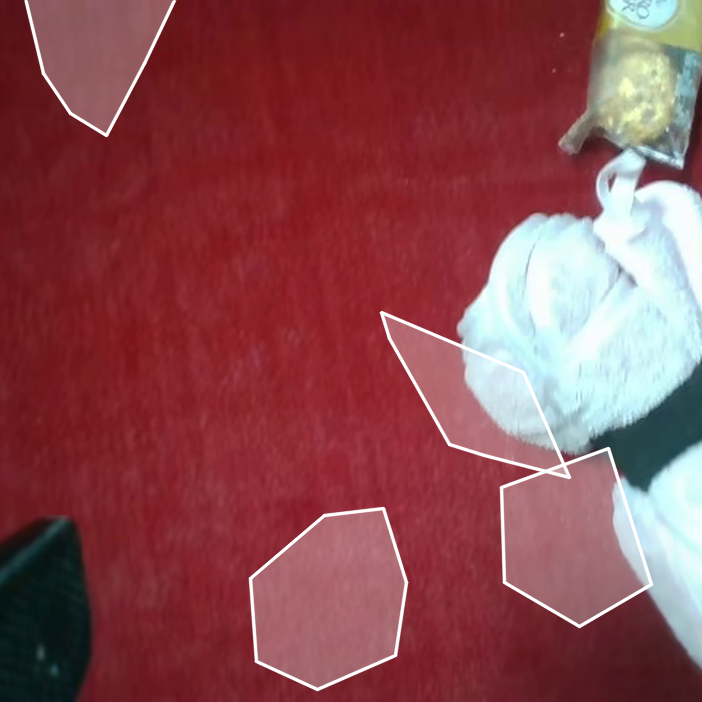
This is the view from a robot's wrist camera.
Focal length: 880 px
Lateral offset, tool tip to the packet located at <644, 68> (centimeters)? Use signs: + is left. -8.9
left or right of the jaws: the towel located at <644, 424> right
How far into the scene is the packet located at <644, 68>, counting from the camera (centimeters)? 35.7
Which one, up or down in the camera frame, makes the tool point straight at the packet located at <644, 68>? up
